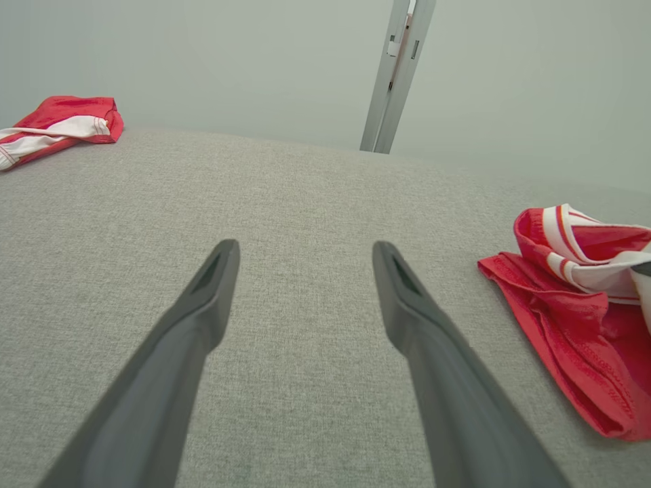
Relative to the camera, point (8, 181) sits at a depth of 29.5 centimeters.
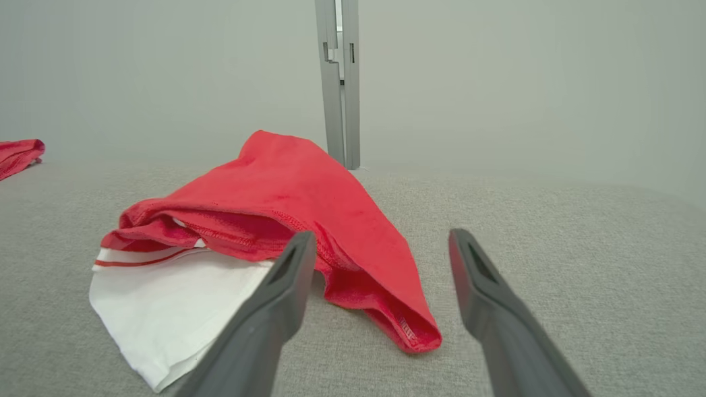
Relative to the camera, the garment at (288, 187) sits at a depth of 27.0 centimeters.
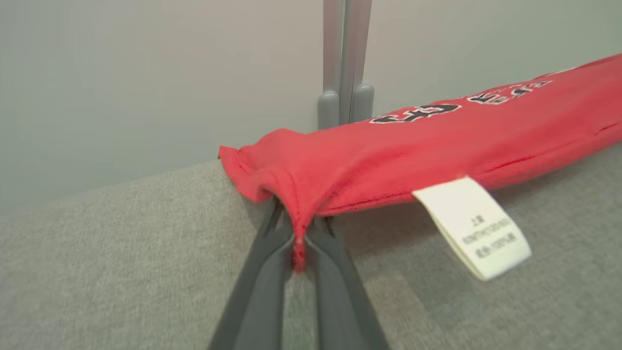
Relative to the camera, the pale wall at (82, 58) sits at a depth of 35.7 centimeters.
